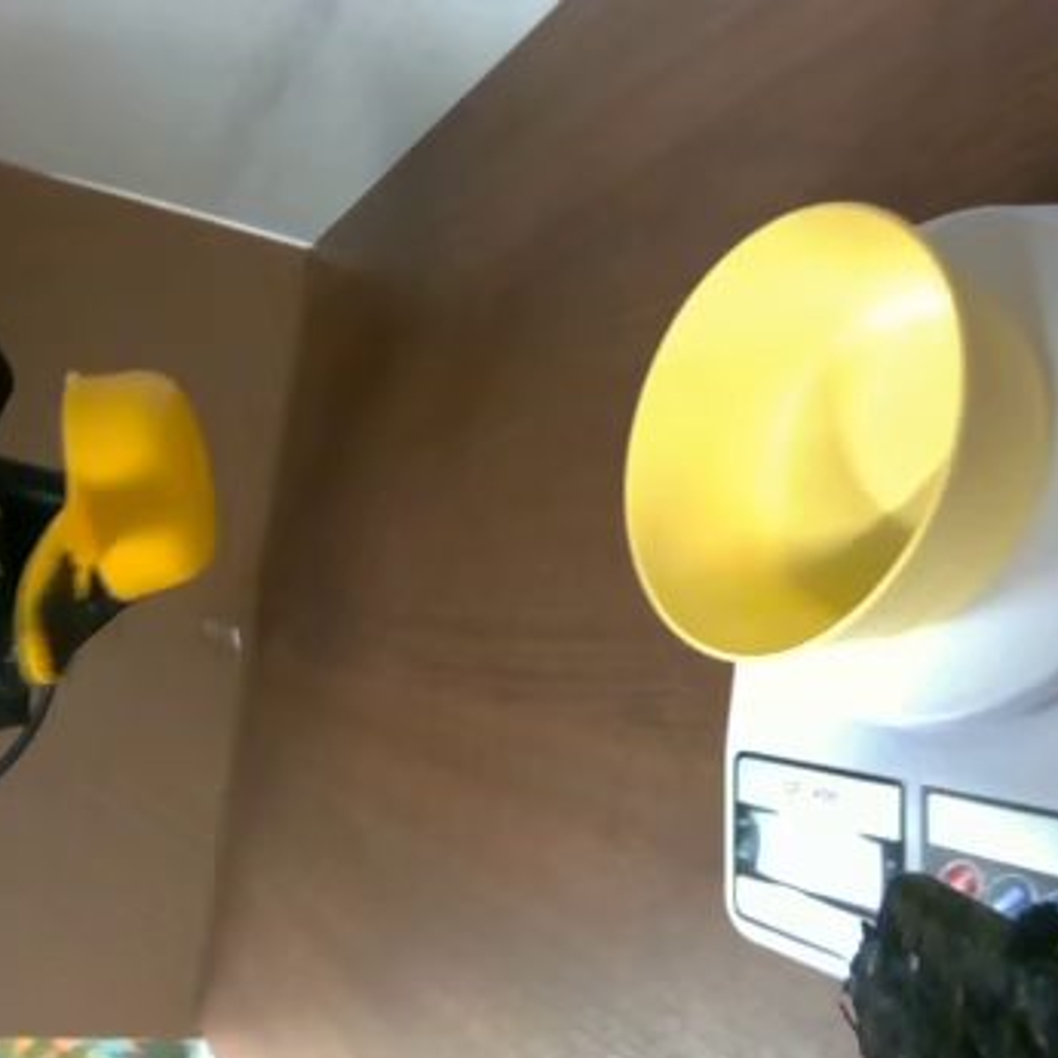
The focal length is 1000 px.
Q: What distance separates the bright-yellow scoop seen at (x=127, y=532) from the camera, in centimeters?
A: Approximately 27.4cm.
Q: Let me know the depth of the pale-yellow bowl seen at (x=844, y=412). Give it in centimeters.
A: Approximately 29.2cm.
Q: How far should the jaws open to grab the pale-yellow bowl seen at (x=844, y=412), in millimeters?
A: Approximately 115mm.
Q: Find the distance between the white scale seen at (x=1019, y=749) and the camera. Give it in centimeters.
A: Approximately 24.6cm.
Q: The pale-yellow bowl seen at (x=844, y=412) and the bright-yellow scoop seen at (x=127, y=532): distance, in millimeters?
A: Approximately 210mm.
